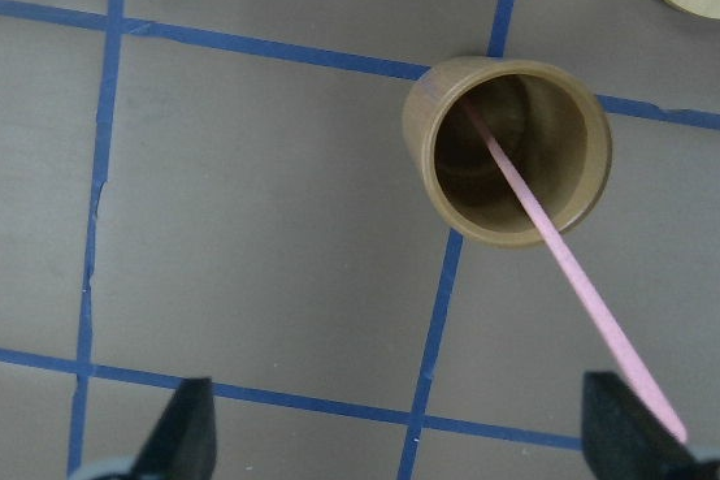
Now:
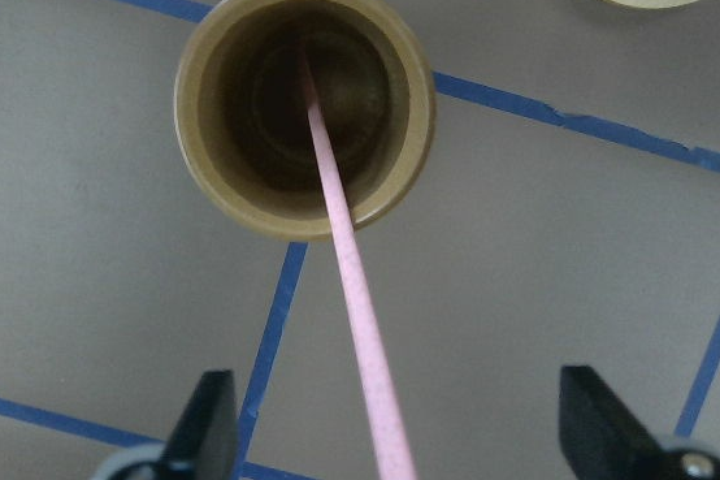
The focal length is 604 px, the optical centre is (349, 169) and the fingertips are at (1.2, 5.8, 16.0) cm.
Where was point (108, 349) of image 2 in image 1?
[310, 337]
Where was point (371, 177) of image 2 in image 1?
[549, 191]
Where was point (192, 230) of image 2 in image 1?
[370, 236]
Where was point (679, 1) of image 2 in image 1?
out of view
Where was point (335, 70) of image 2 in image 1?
[484, 103]
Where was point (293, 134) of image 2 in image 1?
[450, 152]
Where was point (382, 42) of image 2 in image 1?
[545, 87]
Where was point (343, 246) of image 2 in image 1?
[561, 251]
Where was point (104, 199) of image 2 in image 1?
[299, 219]
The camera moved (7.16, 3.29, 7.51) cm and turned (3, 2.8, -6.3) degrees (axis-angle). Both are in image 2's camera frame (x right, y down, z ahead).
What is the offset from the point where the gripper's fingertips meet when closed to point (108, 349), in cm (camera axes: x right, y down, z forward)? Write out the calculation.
In image 1: (310, 337)
Lens distortion: small
Corrected for the turn = (310, 337) rotated by (-3, -2.8, 6.3) degrees = (259, 365)
Shift in x = 259 − 108 = 151 px
Pixels from centre = 259 − 349 = -90 px
Depth = (focal length × move right − pixels from centre × move ahead) ÷ shift = (604 × 7.16 − (-90) × 7.51) ÷ 151 = (4324.64 − (-675.9)) ÷ 151 = 5000.54 ÷ 151 = 33.1 cm
Right of the camera = (x − centre x) × depth ÷ focal length = (108 − 349) × 33.1 ÷ 604 = -13.2 cm
Down from the camera = (y − centre y) × depth ÷ focal length = (349 − 169) × 33.1 ÷ 604 = 9.9 cm
Offset = (right, down, depth) − fingertips = (-13.2, 9.9, 33.1) − (1.2, 5.8, 16.0) = (-14.4, 4.1, 17.1) cm
Between the fingers? no
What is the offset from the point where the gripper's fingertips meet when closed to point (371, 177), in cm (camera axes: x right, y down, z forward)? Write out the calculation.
In image 1: (549, 191)
Lens distortion: small
Corrected for the turn = (549, 191) rotated by (-3, -2.8, 6.3) degrees = (512, 242)
Shift in x = 512 − 371 = 141 px
Pixels from centre = 512 − 349 = 163 px
Depth = (focal length × move right − pixels from centre × move ahead) ÷ shift = (604 × 7.16 − 163 × 7.51) ÷ 141 = (4324.64 − 1224.13) ÷ 141 = 3100.51 ÷ 141 = 22.0 cm
Right of the camera = (x − centre x) × depth ÷ focal length = (371 − 349) × 22.0 ÷ 604 = 0.8 cm
Down from the camera = (y − centre y) × depth ÷ focal length = (177 − 169) × 22.0 ÷ 604 = 0.3 cm
Offset = (right, down, depth) − fingertips = (0.8, 0.3, 22.0) − (1.2, 5.8, 16.0) = (-0.4, -5.5, 6.0) cm
Between the fingers? no
